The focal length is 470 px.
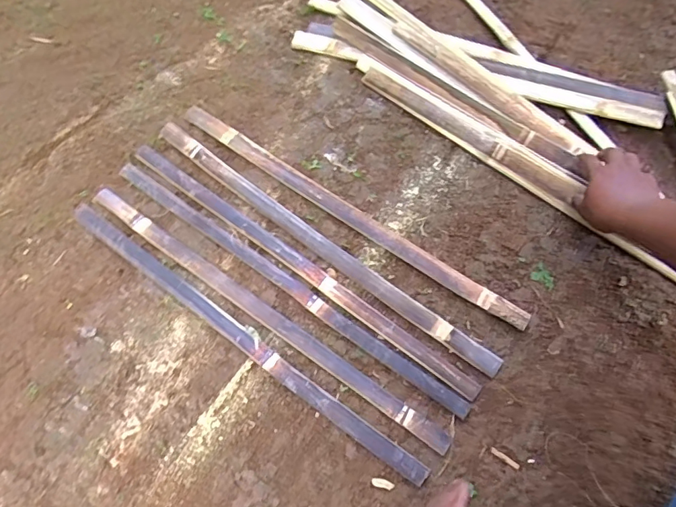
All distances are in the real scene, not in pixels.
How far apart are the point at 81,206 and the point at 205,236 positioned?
216 mm

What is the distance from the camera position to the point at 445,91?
790 millimetres

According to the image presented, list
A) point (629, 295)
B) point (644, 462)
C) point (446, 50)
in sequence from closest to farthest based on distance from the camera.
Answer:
1. point (644, 462)
2. point (629, 295)
3. point (446, 50)

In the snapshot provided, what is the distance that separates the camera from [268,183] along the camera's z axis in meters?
0.770

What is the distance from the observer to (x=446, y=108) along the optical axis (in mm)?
781

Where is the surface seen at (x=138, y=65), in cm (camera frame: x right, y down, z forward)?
(-37.3, -35.1, 87.4)

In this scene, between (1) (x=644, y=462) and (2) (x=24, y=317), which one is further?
(2) (x=24, y=317)

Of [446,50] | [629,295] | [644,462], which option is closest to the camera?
[644,462]

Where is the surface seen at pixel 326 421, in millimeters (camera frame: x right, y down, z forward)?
(-16, 229, 635)

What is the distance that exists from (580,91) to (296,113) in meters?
0.481

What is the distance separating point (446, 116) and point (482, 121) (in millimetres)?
59

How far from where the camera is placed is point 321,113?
820 millimetres

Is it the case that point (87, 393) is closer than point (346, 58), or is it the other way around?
point (87, 393)

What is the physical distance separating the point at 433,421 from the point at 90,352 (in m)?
0.498

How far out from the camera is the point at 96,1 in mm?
947

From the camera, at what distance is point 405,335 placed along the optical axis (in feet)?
2.201

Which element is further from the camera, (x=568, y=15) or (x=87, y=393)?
(x=568, y=15)

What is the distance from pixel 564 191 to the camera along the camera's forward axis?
28.01 inches

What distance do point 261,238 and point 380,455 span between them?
35.6cm

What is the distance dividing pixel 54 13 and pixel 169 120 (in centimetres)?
38.7

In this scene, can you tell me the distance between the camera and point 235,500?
607mm

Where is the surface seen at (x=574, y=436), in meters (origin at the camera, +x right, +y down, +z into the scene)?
(0.320, 0.248, 0.633)

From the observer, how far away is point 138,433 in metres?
0.641
